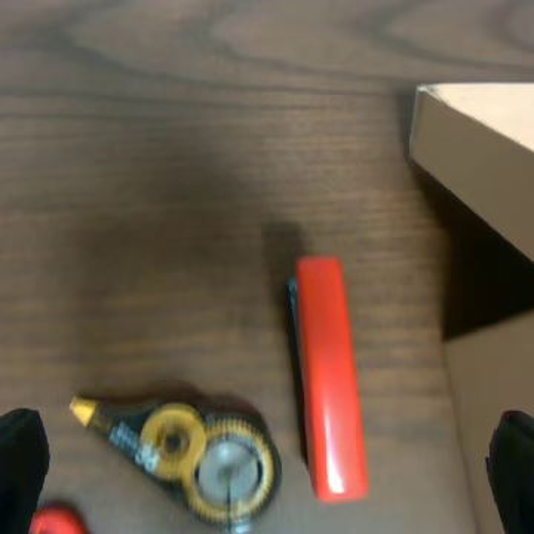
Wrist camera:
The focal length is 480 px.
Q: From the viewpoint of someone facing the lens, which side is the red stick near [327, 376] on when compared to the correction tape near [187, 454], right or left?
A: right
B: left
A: B
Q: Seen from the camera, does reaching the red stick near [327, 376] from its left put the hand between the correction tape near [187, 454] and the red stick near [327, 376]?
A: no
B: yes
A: B
